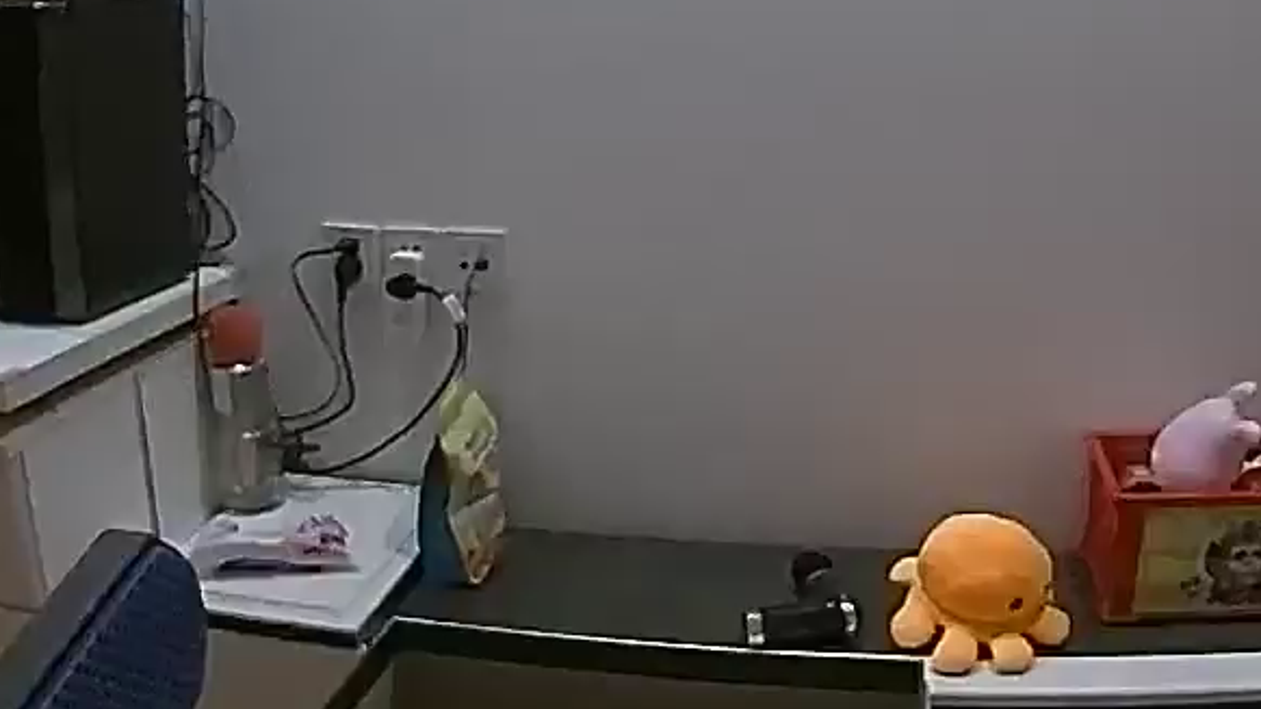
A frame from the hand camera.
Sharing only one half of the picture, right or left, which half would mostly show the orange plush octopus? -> Right.
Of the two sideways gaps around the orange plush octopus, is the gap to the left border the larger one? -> Yes.
